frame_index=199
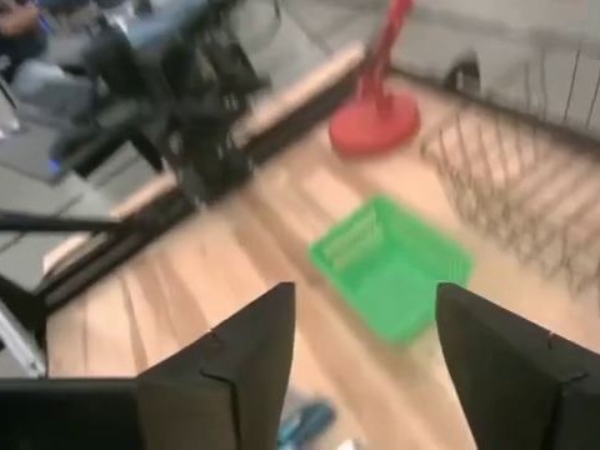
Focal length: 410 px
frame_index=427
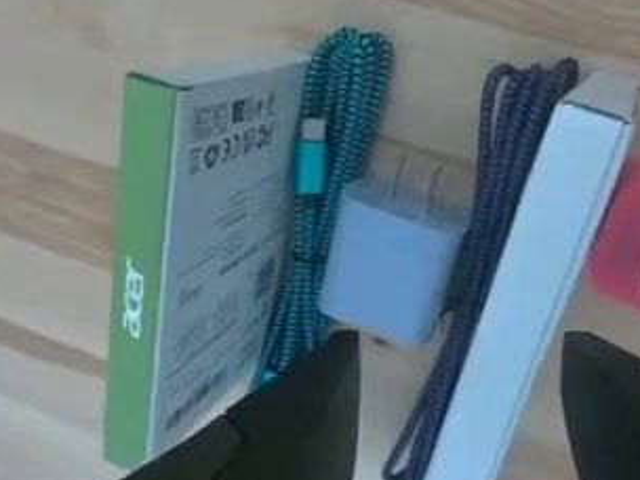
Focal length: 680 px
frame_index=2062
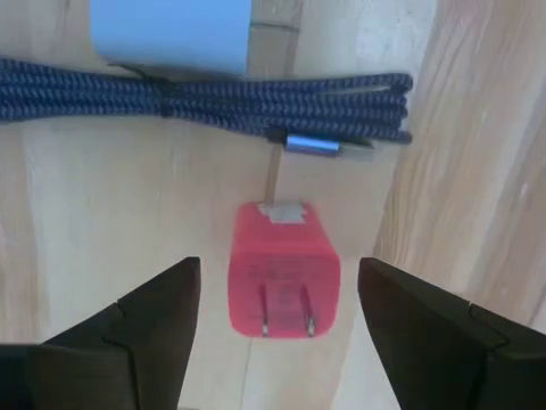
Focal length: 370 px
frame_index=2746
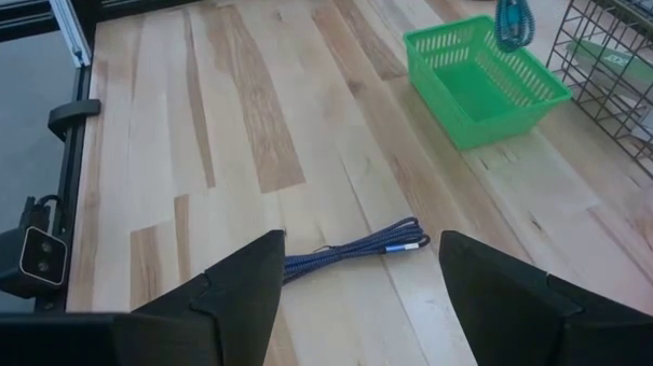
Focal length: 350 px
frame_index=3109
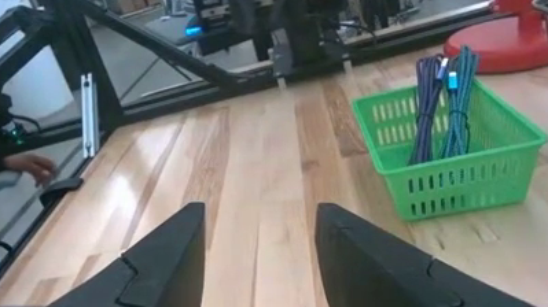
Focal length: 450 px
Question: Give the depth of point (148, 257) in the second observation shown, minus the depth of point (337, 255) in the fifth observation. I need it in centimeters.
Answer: 8.6

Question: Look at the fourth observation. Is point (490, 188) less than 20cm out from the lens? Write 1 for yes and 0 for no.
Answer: 0

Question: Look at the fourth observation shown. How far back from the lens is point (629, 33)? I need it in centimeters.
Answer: 46.4

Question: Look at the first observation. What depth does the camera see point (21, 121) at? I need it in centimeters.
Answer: 119.1

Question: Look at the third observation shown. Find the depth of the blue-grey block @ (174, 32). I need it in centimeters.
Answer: 9.9

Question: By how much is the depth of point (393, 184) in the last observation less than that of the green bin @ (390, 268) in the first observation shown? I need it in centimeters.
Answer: 13.6

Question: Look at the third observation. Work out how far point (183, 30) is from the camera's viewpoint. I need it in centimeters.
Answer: 9.9

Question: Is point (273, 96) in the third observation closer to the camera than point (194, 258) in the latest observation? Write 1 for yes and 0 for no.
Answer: 0

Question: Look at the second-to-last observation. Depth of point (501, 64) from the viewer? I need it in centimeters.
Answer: 40.2

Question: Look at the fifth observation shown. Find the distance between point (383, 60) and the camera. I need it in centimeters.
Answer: 72.1

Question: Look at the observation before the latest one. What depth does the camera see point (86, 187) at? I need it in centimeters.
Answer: 37.3

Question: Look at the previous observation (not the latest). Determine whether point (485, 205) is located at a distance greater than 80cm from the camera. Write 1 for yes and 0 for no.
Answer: 0

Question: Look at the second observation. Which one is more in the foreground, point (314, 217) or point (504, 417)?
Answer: point (504, 417)

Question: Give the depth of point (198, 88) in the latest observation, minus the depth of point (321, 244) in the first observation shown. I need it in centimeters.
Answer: 33.2

